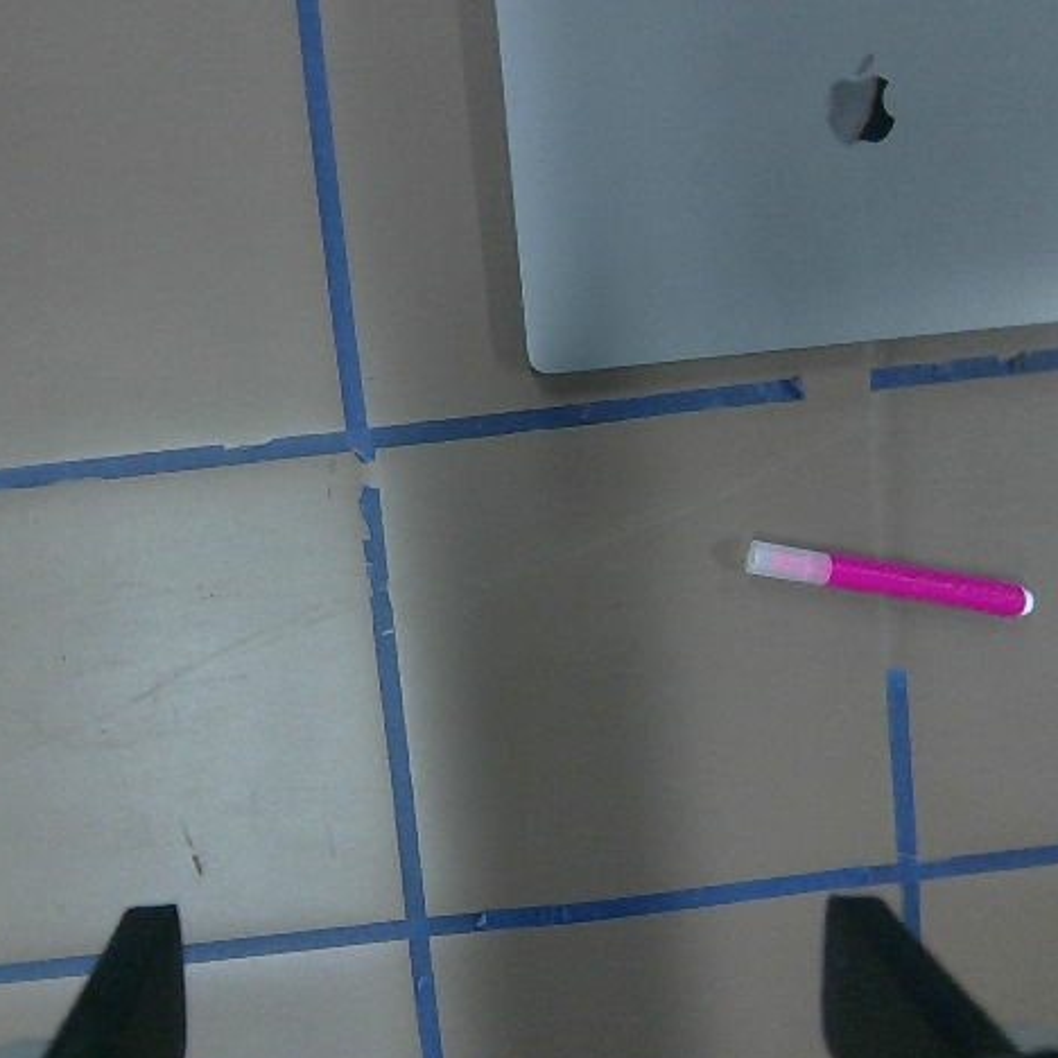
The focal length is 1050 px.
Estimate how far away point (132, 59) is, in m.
0.468
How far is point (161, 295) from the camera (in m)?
0.481
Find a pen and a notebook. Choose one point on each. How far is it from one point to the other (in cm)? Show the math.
Pen: pixel (889, 579), depth ≈ 48.4 cm
Notebook: pixel (817, 159), depth ≈ 46.4 cm
Offset across the image ≈ 19.2 cm
Depth offset = 48.4 - 46.4 = 2.0 cm
Total distance = √(offset across the image² + depth offset²) = √(19.2² + 2.0²) = 19.3 cm
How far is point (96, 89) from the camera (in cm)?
47.0
